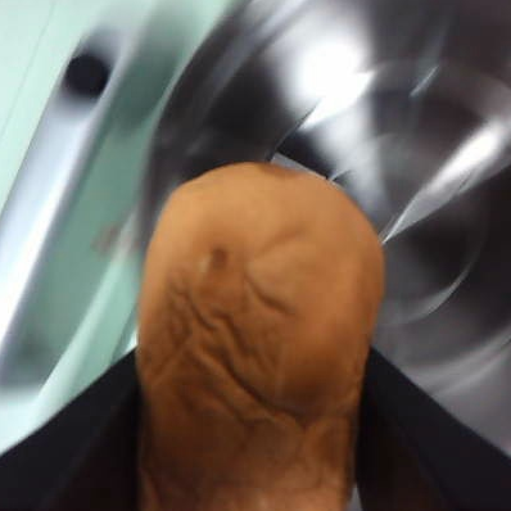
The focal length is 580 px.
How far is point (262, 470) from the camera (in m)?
0.088
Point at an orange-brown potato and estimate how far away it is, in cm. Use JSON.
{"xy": [259, 337], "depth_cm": 8.9}
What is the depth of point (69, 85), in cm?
19.3
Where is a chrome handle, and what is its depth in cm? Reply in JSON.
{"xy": [27, 259], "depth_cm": 19.7}
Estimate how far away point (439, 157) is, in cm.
22.1
